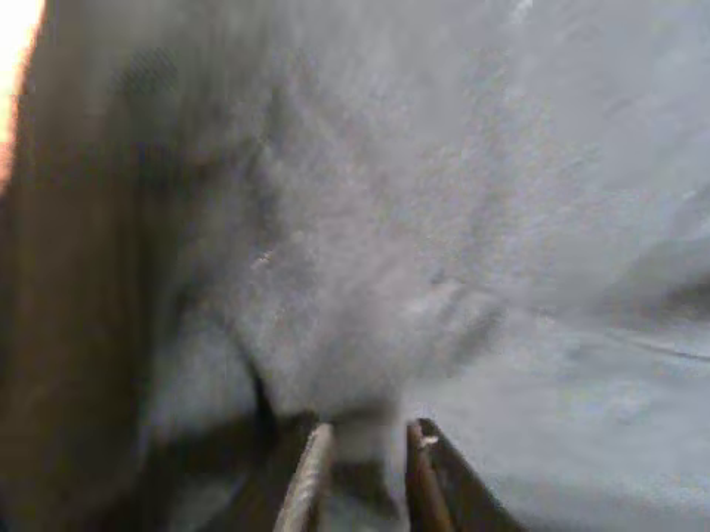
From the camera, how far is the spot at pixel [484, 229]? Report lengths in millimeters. approx. 122 millimeters
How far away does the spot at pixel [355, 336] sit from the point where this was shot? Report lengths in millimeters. approx. 112 millimeters
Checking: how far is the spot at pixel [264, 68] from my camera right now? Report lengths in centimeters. approx. 10.4 centimeters
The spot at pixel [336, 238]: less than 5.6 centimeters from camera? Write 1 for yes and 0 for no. 0
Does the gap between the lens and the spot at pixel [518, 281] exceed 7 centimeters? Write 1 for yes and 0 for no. 1
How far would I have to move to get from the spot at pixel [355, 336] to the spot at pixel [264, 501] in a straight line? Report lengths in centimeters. approx. 5.5 centimeters
